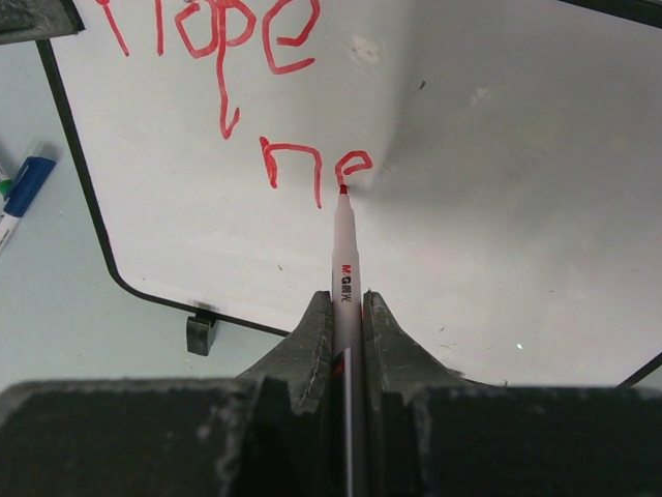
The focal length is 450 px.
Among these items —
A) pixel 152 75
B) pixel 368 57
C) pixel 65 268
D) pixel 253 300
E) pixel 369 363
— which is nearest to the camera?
pixel 369 363

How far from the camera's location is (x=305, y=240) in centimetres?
21.5

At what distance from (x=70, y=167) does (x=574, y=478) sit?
33.6cm

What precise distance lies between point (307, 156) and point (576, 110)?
0.098 meters

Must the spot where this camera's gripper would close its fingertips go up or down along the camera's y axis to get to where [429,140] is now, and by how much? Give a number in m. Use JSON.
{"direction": "up", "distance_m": 0.058}

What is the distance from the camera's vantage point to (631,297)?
190 mm

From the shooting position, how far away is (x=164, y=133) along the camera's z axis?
18.8 cm

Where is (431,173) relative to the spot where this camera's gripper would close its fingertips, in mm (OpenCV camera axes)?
(32, -47, 23)

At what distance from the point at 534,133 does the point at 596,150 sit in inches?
0.89

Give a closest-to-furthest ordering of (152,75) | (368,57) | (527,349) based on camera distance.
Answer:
(368,57) < (152,75) < (527,349)

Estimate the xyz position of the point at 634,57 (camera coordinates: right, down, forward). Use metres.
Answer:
(0.091, -0.057, 0.127)

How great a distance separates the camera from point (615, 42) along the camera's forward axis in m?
0.126

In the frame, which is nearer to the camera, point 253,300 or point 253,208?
point 253,208

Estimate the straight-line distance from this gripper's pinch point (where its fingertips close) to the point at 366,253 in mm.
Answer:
65

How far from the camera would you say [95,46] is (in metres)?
0.167

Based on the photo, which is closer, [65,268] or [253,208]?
[253,208]

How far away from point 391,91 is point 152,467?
5.69 inches

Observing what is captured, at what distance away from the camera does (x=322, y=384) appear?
0.075 metres

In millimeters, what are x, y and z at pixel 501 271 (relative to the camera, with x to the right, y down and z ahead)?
(78, 11, 199)

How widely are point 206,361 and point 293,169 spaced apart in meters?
0.164

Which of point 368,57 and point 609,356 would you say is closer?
point 368,57

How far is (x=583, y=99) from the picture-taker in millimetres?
139

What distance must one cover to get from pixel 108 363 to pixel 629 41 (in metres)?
0.317

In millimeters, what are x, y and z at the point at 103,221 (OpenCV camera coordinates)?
(-117, -14, 235)

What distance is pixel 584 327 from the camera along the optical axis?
0.210 m

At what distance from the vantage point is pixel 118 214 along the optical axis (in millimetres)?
230

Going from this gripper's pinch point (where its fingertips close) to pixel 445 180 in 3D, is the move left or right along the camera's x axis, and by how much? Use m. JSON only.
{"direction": "right", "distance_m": 0.038}
